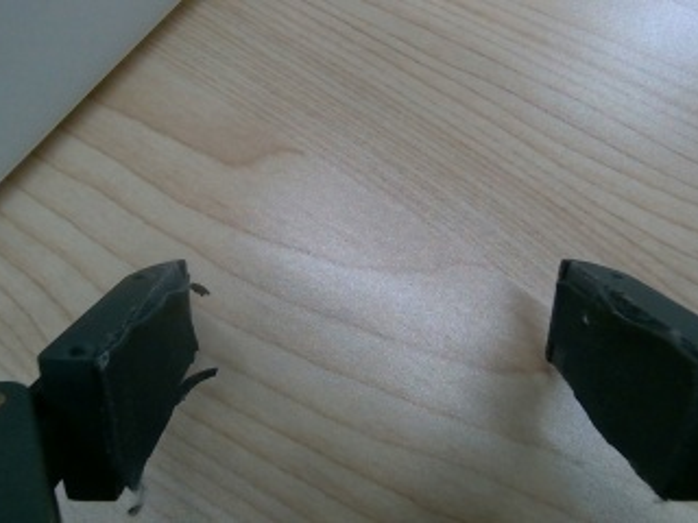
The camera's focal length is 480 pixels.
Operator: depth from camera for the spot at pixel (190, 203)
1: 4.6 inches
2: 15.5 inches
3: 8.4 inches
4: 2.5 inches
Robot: 1
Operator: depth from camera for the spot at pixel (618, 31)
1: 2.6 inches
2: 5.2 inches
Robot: 2
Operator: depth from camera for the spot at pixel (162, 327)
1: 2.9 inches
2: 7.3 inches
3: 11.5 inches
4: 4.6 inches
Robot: 1
